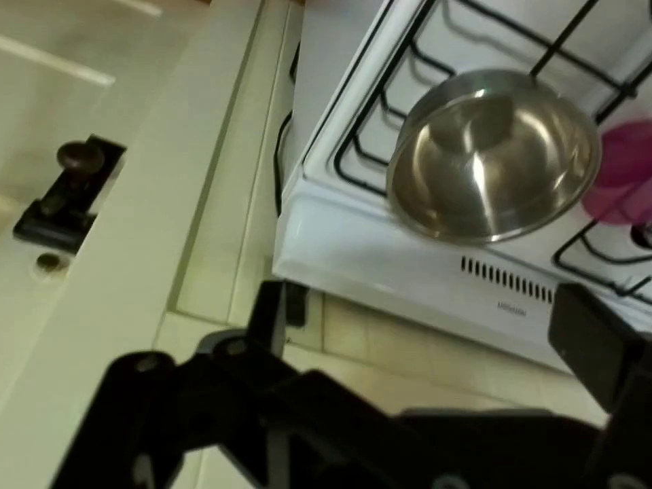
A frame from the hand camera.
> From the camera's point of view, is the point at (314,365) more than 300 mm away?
Yes.
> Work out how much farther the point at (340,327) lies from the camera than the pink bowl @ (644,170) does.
The point at (340,327) is farther by 135 mm.
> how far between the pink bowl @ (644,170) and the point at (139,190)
Approximately 582 mm.
